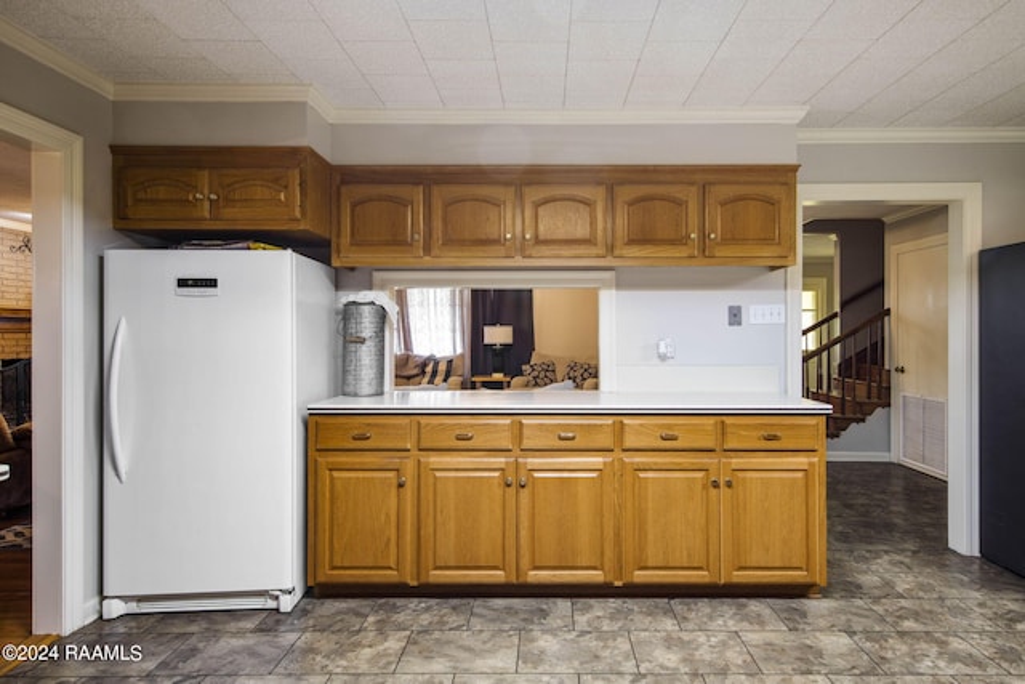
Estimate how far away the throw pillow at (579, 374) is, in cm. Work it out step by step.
Edges: (565, 375), (598, 375)
True span ~ 28.8 cm
Span in the image = 598 - 565 = 33 px
Focal length ~ 630 px
Depth = focal length * true span / span in the image = 630 * 28.8 / 33 = 549.8 cm
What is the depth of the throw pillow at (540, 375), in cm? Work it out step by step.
Edges: (522, 372), (556, 372)
True span ~ 31.3 cm
Span in the image = 556 - 522 = 34 px
Depth = focal length * true span / span in the image = 630 * 31.3 / 34 = 580.0 cm
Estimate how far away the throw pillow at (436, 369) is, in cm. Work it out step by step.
Edges: (420, 385), (452, 357)
True span ~ 40.5 cm
Span in the image = sqrt((452 - 420)**2 + (385 - 357)**2) = 43 px
Depth = focal length * true span / span in the image = 630 * 40.5 / 43 = 593.4 cm
